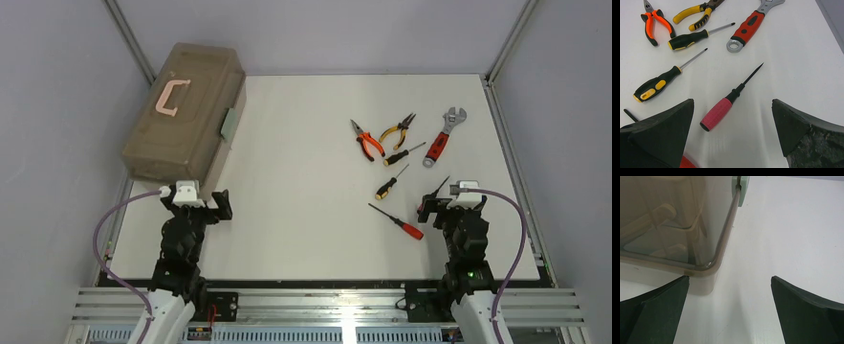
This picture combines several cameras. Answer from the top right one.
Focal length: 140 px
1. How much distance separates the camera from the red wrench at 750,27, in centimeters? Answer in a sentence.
The red wrench at 750,27 is at a depth of 30.1 centimeters.
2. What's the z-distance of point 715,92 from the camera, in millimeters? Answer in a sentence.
Point 715,92 appears at a camera distance of 239 millimeters.
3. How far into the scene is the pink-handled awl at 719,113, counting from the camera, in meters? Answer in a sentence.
Relative to the camera, the pink-handled awl at 719,113 sits at a depth of 0.204 meters.
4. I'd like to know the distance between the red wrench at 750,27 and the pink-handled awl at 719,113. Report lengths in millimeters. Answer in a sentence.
Going straight from the red wrench at 750,27 to the pink-handled awl at 719,113 covers 204 millimeters.
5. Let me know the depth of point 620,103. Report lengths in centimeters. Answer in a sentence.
From the viewpoint of this photo, point 620,103 is 22.5 centimeters away.
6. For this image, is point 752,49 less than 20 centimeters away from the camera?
No
